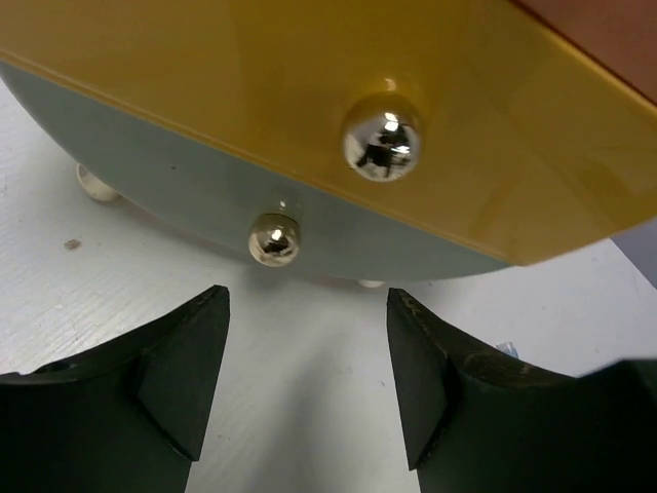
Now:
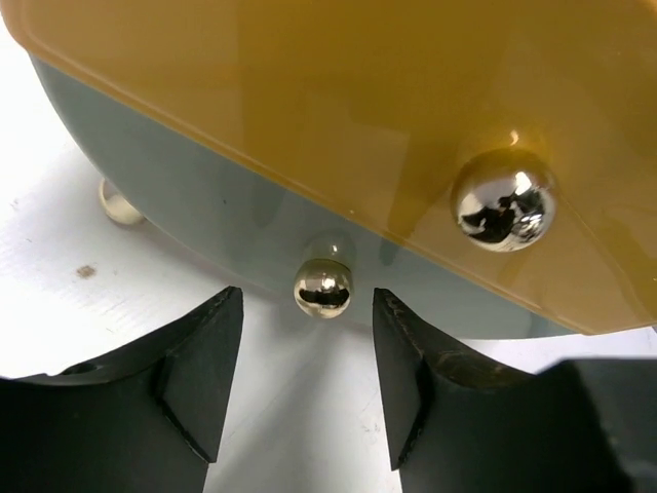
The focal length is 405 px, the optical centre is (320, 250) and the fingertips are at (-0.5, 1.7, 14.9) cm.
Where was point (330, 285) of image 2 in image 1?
[278, 236]
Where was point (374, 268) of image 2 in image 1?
[319, 220]
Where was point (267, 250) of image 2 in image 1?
[221, 210]
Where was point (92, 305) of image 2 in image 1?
[80, 273]
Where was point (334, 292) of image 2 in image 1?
[282, 242]
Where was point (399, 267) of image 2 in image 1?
[337, 216]
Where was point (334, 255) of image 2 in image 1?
[282, 210]
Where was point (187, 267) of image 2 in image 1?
[163, 235]
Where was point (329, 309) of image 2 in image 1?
[280, 257]
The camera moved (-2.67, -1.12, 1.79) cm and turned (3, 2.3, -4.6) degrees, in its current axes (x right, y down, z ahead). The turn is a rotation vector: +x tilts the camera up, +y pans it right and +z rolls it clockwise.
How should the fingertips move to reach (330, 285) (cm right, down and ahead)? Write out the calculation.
Match in image 1: (278, 236)
Lens distortion: small
With the camera's turn undone = (278, 236) rotated by (-3, -2.3, 4.6) degrees = (262, 253)
Parallax in x = 262 - 330 = -68 px
Pixels from centre = 262 - 320 = -58 px
Depth = (focal length × move right - pixels from centre × move ahead) / parallax = (405 × (-2.67) - (-58) × 1.79) / (-68) = (-1081.35 - (-103.82)) / (-68) = -977.53 / (-68) = 14.4 cm
Right of the camera = (x - centre x) × depth / focal length = (330 - 320) × 14.4 / 405 = 0.4 cm
Down from the camera = (y - centre y) × depth / focal length = (285 - 250) × 14.4 / 405 = 1.2 cm
Offset = (right, down, depth) - fingertips = (0.4, 1.2, 14.4) - (-0.5, 1.7, 14.9) = (0.9, -0.5, -0.5) cm
Between the fingers? yes
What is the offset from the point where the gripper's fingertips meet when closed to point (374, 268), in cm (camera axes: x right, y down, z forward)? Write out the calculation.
Match in image 1: (319, 220)
Lens distortion: small
With the camera's turn undone = (319, 220) rotated by (-3, -2.3, 4.6) degrees = (304, 241)
Parallax in x = 304 - 374 = -70 px
Pixels from centre = 304 - 320 = -16 px
Depth = (focal length × move right - pixels from centre × move ahead) / parallax = (405 × (-2.67) - (-16) × 1.79) / (-70) = (-1081.35 - (-28.64)) / (-70) = -1052.71 / (-70) = 15.0 cm
Right of the camera = (x - centre x) × depth / focal length = (374 - 320) × 15.0 / 405 = 2.0 cm
Down from the camera = (y - centre y) × depth / focal length = (268 - 250) × 15.0 / 405 = 0.7 cm
Offset = (right, down, depth) - fingertips = (2.0, 0.7, 15.0) - (-0.5, 1.7, 14.9) = (2.5, -1.0, 0.1) cm
Between the fingers? maybe
